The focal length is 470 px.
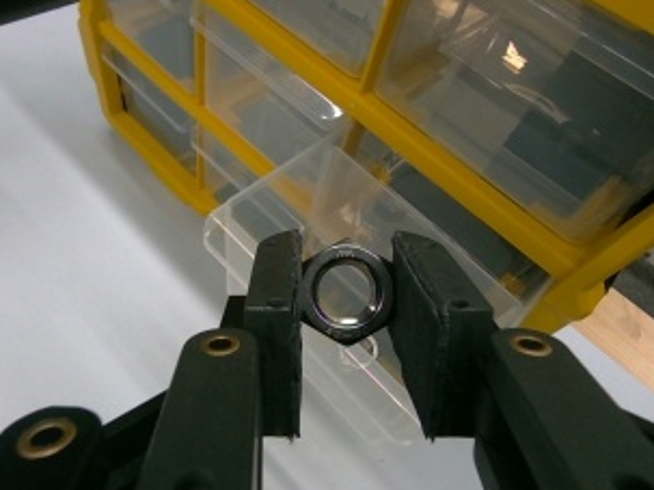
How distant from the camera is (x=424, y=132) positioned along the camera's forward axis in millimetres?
213

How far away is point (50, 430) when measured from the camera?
0.057 metres

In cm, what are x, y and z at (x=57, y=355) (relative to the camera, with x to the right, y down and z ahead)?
(-19.5, 8.0, 33.0)

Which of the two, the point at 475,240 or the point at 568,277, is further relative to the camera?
the point at 475,240

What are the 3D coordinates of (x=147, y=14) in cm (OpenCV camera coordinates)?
(-12.3, -15.8, 31.3)

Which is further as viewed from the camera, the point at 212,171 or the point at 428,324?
the point at 212,171

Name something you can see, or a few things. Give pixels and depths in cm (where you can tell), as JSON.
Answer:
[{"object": "shiny metal hex nut", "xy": [344, 294]}, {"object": "open drawer", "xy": [275, 214], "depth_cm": 21.3}]

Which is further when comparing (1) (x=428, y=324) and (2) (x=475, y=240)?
(2) (x=475, y=240)

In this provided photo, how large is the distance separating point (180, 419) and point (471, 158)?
7.03 inches

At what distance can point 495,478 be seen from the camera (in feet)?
0.229

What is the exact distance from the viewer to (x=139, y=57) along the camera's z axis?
344 millimetres

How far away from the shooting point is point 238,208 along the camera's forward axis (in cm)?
19.4

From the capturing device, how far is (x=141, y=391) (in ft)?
1.081

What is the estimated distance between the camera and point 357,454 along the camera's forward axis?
0.338 meters

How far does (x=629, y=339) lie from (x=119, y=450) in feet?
1.729

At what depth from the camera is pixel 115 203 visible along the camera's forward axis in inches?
16.03

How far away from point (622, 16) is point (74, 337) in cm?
36.5

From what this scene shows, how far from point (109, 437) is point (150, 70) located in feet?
1.103
